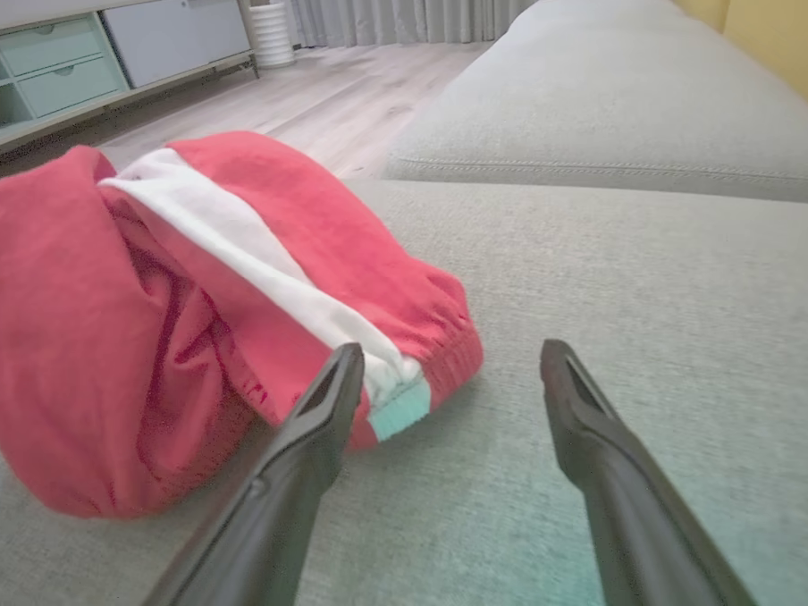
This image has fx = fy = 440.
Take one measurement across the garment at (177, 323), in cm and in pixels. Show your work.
Actual size ≈ 11.6 cm
Edges: (160, 148), (194, 486)
Size in the image = √((194 − 160)² + (486 − 148)²) = 340 px
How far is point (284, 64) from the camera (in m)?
2.988
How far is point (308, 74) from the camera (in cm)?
270.5
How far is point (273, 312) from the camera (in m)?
0.136
